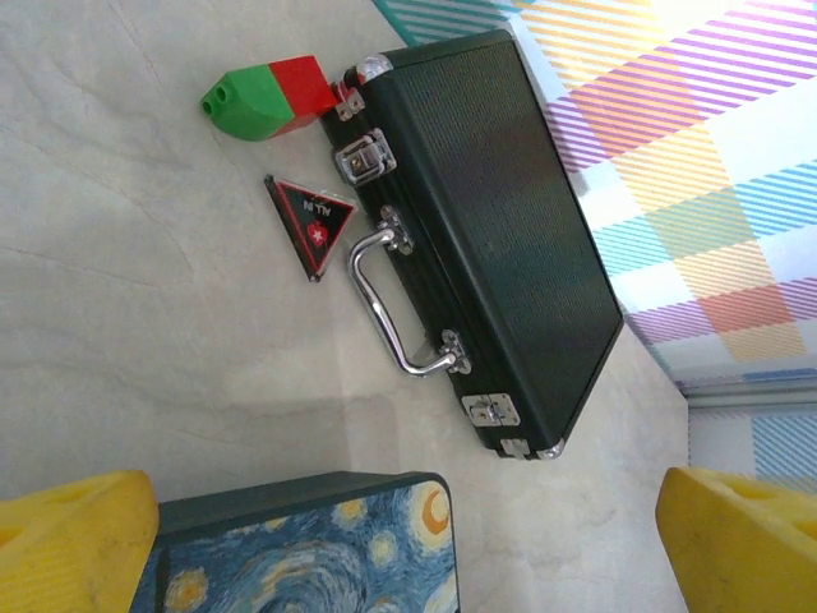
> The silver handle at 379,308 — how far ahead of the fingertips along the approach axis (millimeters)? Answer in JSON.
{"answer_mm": 230}
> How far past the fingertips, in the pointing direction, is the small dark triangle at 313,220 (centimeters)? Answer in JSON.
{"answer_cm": 23.3}
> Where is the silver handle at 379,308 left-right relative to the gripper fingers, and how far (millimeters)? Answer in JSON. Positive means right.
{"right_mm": -14}
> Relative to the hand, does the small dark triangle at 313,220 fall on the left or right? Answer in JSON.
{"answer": "left"}
